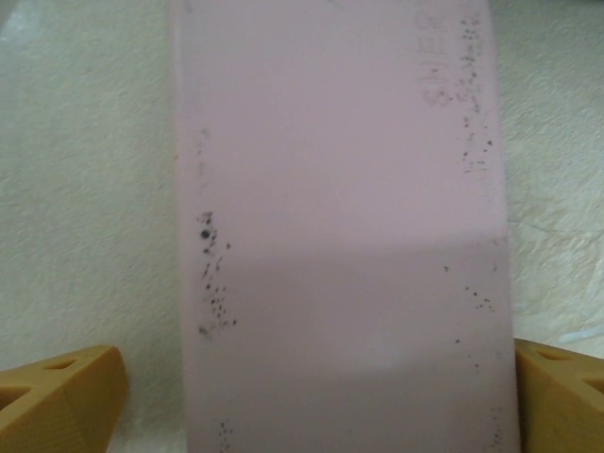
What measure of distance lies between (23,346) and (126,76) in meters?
0.077

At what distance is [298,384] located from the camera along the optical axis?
2.75 inches

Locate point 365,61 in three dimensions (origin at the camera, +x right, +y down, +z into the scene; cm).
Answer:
(1.4, -3.3, 7.6)

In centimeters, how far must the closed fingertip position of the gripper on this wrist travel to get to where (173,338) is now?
3.5

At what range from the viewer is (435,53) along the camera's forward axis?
0.256ft

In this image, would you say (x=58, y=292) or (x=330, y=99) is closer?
(x=330, y=99)

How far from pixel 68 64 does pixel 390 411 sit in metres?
0.115

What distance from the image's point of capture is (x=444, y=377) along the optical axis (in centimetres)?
7.4

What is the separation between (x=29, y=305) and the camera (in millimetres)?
97

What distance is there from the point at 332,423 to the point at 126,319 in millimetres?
60

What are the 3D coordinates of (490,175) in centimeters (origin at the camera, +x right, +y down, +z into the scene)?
(4.1, -1.1, 7.9)

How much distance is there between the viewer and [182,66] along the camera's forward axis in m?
0.071

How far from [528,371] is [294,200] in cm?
6.1

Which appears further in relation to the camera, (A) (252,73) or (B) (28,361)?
(B) (28,361)

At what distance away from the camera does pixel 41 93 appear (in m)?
0.097

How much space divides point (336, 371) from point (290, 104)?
0.174ft

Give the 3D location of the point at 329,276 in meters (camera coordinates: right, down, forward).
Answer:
(0.006, 0.010, 0.072)

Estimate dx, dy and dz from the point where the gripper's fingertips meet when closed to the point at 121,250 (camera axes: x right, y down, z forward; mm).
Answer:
(-48, -27, 4)

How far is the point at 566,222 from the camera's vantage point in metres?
0.104

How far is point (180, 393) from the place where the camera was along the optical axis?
0.323 feet

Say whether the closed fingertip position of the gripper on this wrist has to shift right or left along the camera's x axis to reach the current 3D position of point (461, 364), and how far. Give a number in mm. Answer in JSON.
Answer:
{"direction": "right", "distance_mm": 33}

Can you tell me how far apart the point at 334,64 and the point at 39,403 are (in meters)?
0.085

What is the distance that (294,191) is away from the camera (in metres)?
0.072

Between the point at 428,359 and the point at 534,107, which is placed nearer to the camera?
the point at 428,359
